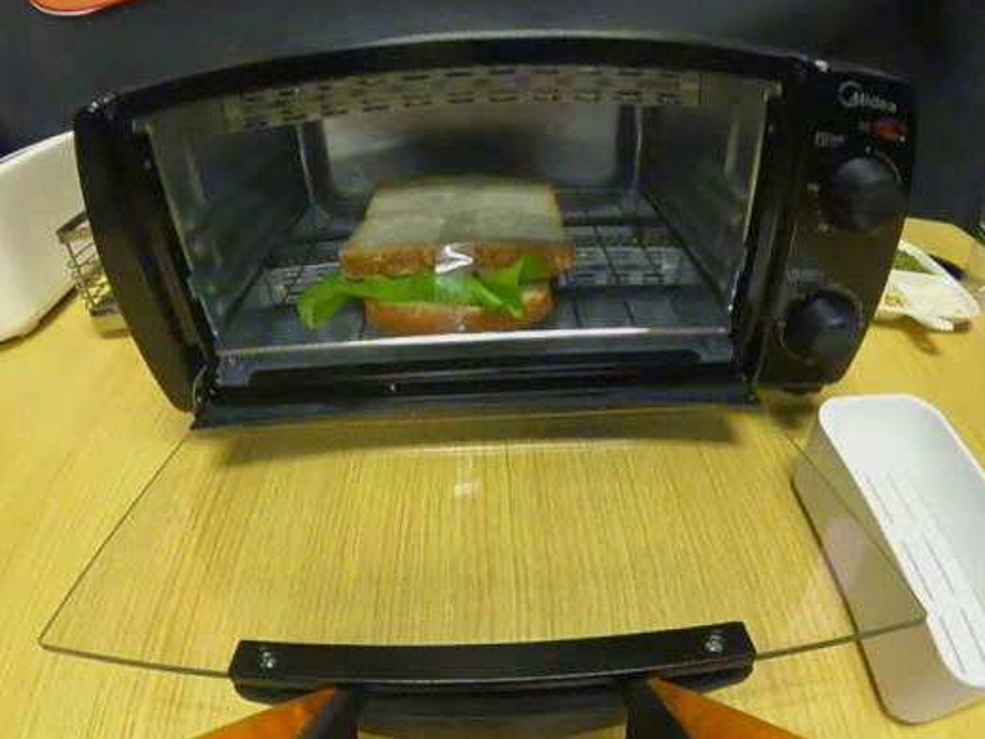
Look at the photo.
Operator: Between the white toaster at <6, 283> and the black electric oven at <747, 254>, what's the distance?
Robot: 50.9 centimeters
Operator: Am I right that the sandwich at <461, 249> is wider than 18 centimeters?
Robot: no
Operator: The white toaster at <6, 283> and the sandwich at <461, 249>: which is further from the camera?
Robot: the white toaster
